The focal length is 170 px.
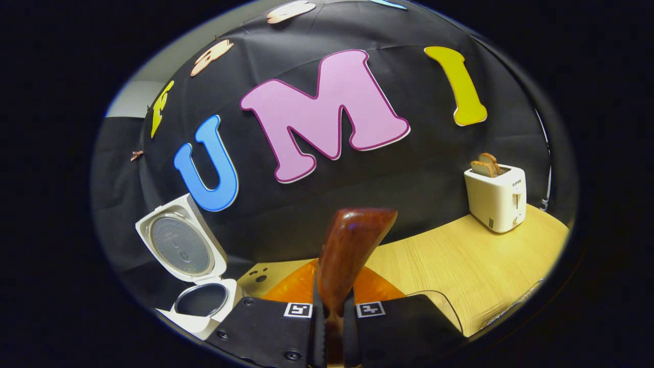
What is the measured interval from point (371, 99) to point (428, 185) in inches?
11.87

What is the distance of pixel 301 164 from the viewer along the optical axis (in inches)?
15.85

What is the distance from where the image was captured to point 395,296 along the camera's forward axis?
70 mm

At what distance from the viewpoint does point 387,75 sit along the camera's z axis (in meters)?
0.284

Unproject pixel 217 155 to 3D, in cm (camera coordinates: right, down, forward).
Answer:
(-32.8, -11.5, 40.1)

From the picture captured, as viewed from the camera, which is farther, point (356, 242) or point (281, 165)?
point (281, 165)

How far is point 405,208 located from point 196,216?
0.542 meters

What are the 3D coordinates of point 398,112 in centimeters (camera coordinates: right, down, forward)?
(16.6, -20.6, 32.4)

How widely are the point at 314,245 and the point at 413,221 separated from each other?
340 millimetres

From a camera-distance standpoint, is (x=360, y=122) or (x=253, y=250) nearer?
(x=360, y=122)

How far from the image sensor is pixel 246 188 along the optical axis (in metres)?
0.444

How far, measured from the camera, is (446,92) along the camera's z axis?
0.270 metres

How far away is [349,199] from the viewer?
445 millimetres

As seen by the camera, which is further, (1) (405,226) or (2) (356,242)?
(1) (405,226)

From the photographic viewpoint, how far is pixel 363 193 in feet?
1.426

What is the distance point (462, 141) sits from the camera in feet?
1.079

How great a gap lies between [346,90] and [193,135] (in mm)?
499

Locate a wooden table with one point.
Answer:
[460, 271]

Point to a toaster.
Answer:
(498,197)
